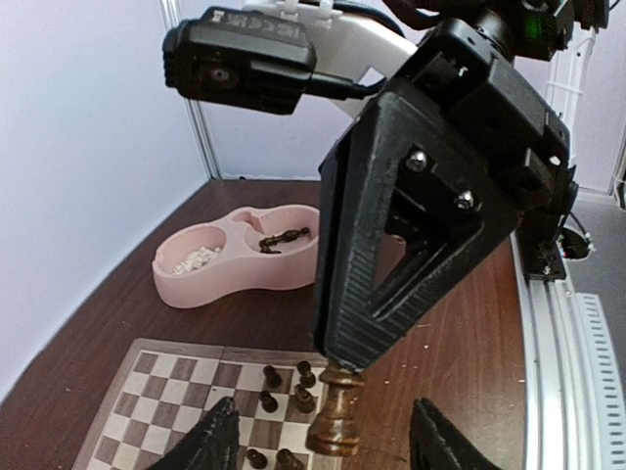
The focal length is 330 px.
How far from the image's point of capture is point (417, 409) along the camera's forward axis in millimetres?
87

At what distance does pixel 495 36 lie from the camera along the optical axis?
129mm

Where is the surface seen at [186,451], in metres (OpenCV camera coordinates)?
(-0.031, 0.048, 0.061)

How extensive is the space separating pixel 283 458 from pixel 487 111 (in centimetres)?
29.4

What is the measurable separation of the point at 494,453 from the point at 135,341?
44.6cm

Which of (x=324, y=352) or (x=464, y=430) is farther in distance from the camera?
(x=464, y=430)

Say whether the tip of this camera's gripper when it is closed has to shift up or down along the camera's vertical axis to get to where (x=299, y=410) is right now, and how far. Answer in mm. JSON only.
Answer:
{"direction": "down", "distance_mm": 108}

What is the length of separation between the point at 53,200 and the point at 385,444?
0.638 meters

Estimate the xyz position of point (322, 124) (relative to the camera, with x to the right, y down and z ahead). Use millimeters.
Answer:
(0, -269, 711)

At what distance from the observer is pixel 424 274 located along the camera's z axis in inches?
4.17

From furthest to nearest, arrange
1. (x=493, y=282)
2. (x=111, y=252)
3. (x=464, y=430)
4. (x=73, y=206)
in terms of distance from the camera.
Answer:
(x=111, y=252) → (x=73, y=206) → (x=493, y=282) → (x=464, y=430)

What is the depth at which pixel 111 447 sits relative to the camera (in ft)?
0.854

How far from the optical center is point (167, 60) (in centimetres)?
9.6

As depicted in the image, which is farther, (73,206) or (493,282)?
(73,206)

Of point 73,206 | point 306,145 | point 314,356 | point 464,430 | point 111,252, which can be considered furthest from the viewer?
point 306,145

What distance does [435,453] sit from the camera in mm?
69

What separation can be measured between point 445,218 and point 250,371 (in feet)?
0.961

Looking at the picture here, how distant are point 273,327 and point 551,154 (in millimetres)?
378

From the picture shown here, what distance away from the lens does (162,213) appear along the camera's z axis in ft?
2.375

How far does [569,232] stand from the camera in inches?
18.07

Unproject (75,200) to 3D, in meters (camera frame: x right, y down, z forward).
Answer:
(-0.468, -0.084, 0.503)

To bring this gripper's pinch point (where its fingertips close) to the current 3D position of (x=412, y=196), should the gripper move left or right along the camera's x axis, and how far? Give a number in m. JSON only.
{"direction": "right", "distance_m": 0.030}

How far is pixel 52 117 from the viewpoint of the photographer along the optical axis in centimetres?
42.7

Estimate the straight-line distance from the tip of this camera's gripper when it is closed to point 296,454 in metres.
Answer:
0.214

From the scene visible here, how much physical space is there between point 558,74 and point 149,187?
79.6 cm

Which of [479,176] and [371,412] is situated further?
[371,412]

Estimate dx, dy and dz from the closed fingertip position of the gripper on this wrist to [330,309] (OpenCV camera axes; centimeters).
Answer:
(0.1, -3.3, 0.4)
